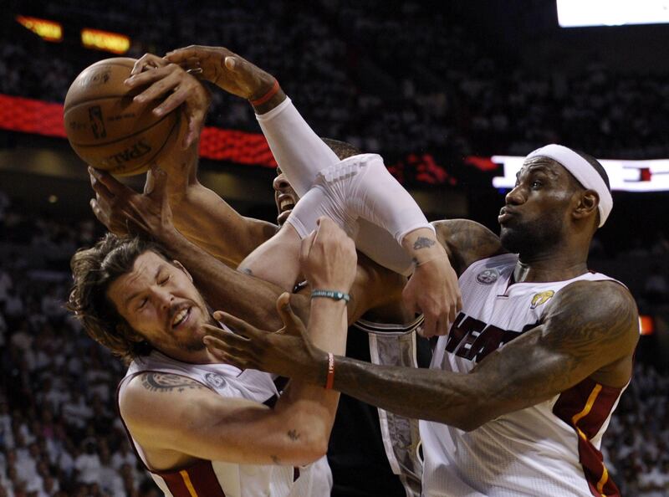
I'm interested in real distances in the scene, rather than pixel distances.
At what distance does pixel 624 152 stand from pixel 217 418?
1407 centimetres

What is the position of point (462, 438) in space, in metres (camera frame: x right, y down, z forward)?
(0.44, 0.65, 3.04)

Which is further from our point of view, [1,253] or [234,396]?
[1,253]

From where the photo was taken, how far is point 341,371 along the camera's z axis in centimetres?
253

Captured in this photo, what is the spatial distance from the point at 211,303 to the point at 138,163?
535 mm

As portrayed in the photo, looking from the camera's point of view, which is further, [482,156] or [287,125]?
[482,156]

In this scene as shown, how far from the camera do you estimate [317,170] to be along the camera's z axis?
10.7 ft

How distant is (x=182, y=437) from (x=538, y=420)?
47.1 inches

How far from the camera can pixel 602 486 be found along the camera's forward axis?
9.89ft

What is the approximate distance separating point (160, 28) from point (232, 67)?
11.7 meters

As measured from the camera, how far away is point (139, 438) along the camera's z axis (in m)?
2.69

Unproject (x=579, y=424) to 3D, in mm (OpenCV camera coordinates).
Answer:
(830, 597, 2988)

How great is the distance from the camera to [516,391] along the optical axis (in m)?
2.74

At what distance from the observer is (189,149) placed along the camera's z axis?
11.5 ft

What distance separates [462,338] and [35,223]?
390 inches

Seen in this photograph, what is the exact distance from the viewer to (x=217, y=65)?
10.6 ft

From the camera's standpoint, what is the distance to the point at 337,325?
2.56m

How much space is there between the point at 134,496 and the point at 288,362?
265 inches

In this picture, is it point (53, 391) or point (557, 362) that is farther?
point (53, 391)

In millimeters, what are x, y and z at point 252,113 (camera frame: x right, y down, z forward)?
(-1229, -2015, 13141)

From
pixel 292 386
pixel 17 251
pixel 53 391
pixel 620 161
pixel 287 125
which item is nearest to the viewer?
pixel 292 386

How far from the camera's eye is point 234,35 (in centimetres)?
1509

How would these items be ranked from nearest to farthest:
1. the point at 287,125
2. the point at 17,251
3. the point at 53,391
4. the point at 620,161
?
the point at 287,125 < the point at 53,391 < the point at 17,251 < the point at 620,161
